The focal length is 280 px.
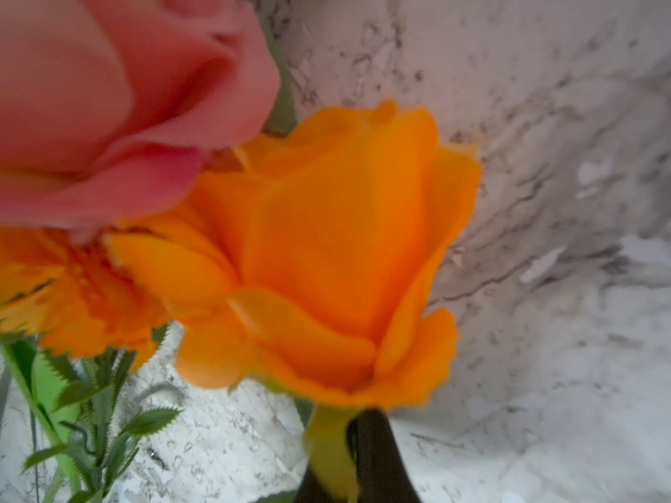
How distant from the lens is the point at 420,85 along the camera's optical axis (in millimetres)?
71

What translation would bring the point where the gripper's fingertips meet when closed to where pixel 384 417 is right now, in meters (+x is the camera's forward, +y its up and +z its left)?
(-0.015, 0.006, -0.010)

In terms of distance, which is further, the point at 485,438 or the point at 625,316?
the point at 485,438

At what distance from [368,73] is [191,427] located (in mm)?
162

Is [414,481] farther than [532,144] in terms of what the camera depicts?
Yes

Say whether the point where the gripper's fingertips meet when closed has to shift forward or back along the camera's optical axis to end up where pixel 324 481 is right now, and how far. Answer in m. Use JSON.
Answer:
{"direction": "back", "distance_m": 0.034}

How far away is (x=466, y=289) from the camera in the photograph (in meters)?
0.078

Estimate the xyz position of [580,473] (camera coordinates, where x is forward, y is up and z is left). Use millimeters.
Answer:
(78, -59, -70)

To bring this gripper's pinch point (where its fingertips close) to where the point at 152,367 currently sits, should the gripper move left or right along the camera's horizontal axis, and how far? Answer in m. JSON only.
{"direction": "left", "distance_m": 0.094}

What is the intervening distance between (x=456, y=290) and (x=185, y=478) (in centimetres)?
17.1

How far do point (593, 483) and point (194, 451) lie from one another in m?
0.162

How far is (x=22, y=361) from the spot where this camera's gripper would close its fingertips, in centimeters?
17.3

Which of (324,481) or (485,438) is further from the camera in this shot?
(485,438)

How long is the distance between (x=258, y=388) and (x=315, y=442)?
0.186ft

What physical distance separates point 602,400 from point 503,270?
0.134 feet

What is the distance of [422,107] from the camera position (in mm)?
72

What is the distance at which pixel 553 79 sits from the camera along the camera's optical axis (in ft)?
0.200

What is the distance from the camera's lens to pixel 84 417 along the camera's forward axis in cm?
12.1

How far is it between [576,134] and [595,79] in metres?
0.011

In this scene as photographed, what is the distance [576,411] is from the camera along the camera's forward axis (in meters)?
0.075

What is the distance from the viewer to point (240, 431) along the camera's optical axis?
5.04 inches

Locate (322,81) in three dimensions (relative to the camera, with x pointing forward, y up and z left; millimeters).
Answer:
(80, 45, 3)

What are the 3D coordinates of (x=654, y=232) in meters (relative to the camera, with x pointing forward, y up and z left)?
(0.060, 0.004, -0.072)

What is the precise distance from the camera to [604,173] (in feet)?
0.201

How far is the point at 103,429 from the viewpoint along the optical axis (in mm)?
126
